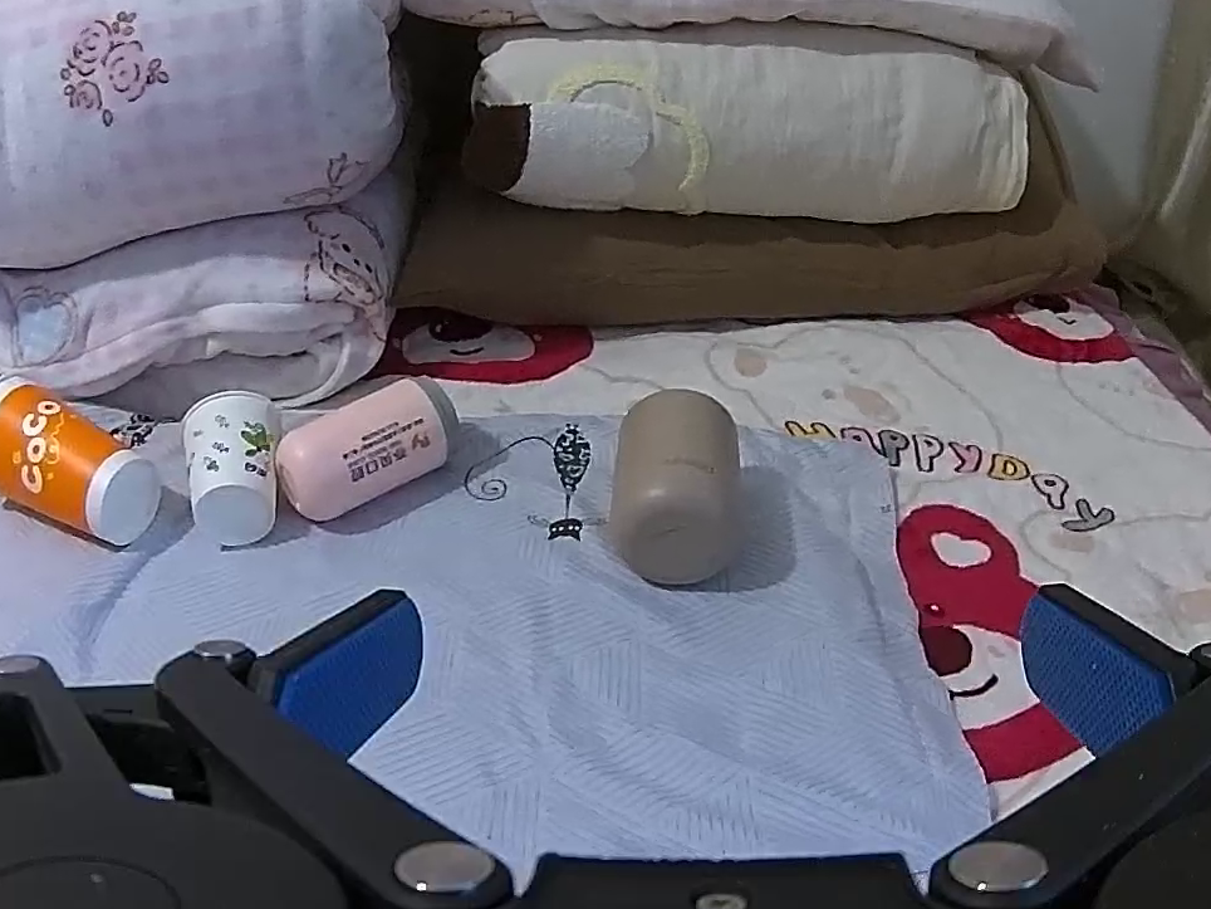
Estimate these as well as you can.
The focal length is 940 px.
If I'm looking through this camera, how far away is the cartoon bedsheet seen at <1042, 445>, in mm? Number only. 726
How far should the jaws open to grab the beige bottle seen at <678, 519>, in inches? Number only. 2.8
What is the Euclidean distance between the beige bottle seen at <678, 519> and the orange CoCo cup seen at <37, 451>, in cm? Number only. 41.1
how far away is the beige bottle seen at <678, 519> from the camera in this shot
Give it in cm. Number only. 50.7
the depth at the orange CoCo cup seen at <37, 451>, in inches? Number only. 18.6
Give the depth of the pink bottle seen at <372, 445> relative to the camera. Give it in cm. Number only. 54.4
